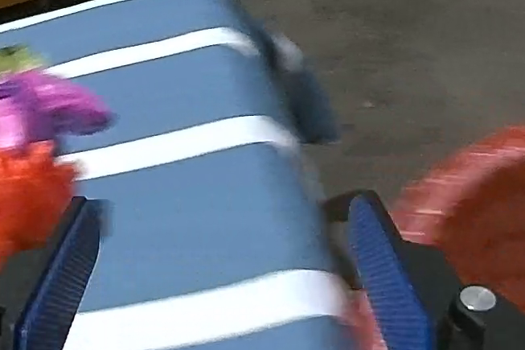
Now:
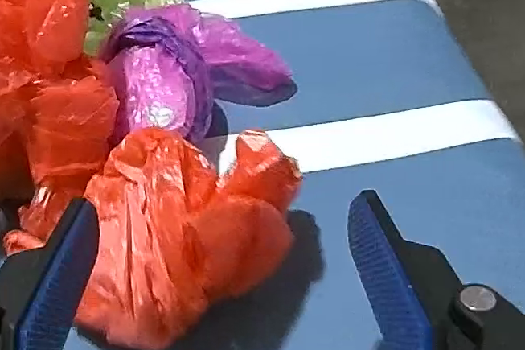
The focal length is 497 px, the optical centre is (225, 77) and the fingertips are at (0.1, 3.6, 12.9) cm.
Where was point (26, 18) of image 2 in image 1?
out of view
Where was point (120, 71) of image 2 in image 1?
out of view
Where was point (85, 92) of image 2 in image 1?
out of view
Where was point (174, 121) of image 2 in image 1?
[15, 144]
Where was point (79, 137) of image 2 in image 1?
out of view
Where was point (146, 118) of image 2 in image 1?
out of view
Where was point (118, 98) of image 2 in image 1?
out of view
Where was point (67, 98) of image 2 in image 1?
out of view
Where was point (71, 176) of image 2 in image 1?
out of view
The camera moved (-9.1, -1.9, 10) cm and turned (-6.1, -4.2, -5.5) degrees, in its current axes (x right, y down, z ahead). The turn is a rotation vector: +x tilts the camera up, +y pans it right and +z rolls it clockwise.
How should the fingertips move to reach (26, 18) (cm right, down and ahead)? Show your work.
Match in image 1: out of view, so can't triangulate
Estimated depth ≈ 17.6 cm
Right of the camera ≈ -7.5 cm
Down from the camera ≈ -2.2 cm
From the fingertips = (right, down, depth) - fingertips = (-7.5, -2.2, 17.6) - (0.1, 3.6, 12.9) = (-7.6, -5.8, 4.7) cm
Would the fingertips close on that exact spot? no
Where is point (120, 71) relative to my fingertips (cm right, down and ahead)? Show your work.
Match in image 1: out of view, so can't triangulate
Estimated depth ≈ 21.9 cm
Right of the camera = (x - centre x) × depth / focal length = (120 - 225) × 21.9 / 497 = -4.6 cm
Down from the camera = (y - centre y) × depth / focal length = (71 - 77) × 21.9 / 497 = -0.3 cm
From the fingertips = (right, down, depth) - fingertips = (-4.6, -0.3, 21.9) - (0.1, 3.6, 12.9) = (-4.7, -3.9, 9.0) cm
Would the fingertips close on that exact spot? no
